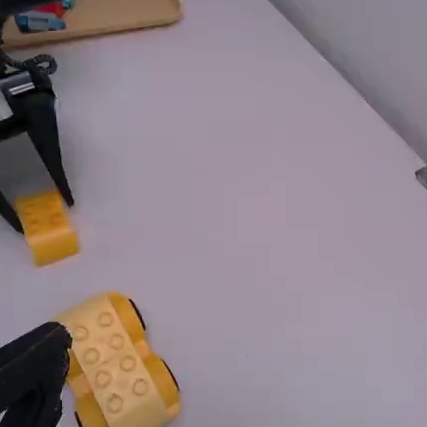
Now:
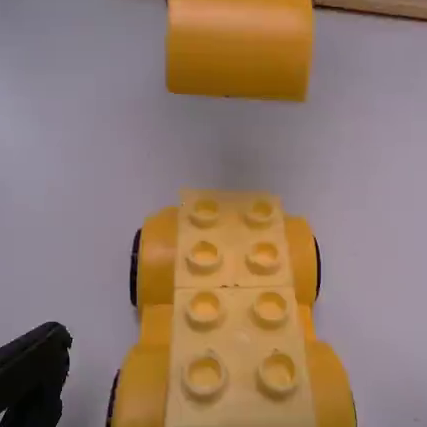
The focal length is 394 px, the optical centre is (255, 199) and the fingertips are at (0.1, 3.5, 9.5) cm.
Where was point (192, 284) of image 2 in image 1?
[92, 370]
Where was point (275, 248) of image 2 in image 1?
[119, 334]
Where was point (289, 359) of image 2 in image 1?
[142, 379]
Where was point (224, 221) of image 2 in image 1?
[90, 331]
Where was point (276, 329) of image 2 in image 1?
[133, 369]
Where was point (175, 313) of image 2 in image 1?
[91, 384]
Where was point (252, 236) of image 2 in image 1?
[106, 333]
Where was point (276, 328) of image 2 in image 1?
[133, 369]
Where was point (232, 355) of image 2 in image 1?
[120, 390]
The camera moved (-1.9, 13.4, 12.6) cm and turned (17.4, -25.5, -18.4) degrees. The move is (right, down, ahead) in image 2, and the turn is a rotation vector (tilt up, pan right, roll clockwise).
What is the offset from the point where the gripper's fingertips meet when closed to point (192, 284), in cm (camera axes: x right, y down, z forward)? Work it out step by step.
Same point in image 1: (92, 370)
Lens distortion: small
Corrected for the turn = (92, 370) rotated by (-17.4, 25.5, 18.4) degrees = (196, 466)
Disparity in y = 466 - 284 = 182 px
Pixels from centre = 466 - 199 = 267 px
Depth = (focal length · move down - pixels from centre · move ahead) / disparity = (394 · 13.4 - 267 · 12.6) / 182 = (5279.6 - 3364.2) / 182 = 1915.4 / 182 = 10.5 cm
Right of the camera = (x - centre x) · depth / focal length = (192 - 255) · 10.5 / 394 = -1.7 cm
Down from the camera = (y - centre y) · depth / focal length = (284 - 199) · 10.5 / 394 = 2.3 cm
From the fingertips = (right, down, depth) - fingertips = (-1.7, 2.3, 10.5) - (0.1, 3.5, 9.5) = (-1.8, -1.2, 1.0) cm
If I closed now, would that point be between the fingertips? maybe
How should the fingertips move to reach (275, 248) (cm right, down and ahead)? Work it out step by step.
Same point in image 1: (119, 334)
Lens distortion: small
Corrected for the turn = (119, 334) rotated by (-17.4, 25.5, 18.4) degrees = (234, 442)
Disparity in y = 442 - 248 = 194 px
Pixels from centre = 442 - 199 = 243 px
Depth = (focal length · move down - pixels from centre · move ahead) / disparity = (394 · 13.4 - 243 · 12.6) / 194 = (5279.6 - 3061.8) / 194 = 2217.8 / 194 = 11.4 cm
Right of the camera = (x - centre x) · depth / focal length = (275 - 255) · 11.4 / 394 = 0.6 cm
Down from the camera = (y - centre y) · depth / focal length = (248 - 199) · 11.4 / 394 = 1.4 cm
From the fingertips = (right, down, depth) - fingertips = (0.6, 1.4, 11.4) - (0.1, 3.5, 9.5) = (0.5, -2.1, 1.9) cm
If I closed now, would that point be between the fingertips? no
